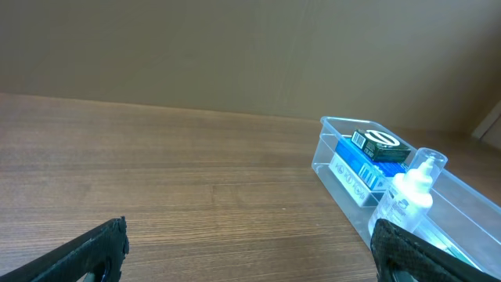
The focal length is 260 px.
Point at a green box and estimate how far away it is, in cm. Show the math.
Location: (378, 144)
Endpoints: (355, 130), (402, 161)
Span in the image = sqrt((402 - 355)^2 + (161 - 130)^2) = 56 px
Actual span: about 8.7 cm
Depth = focal length * actual span / span in the image = 260 * 8.7 / 56 = 40.4 cm
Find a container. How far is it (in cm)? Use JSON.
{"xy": [459, 225], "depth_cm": 33.7}
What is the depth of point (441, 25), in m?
0.642
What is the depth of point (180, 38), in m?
0.523
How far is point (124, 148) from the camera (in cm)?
42.1
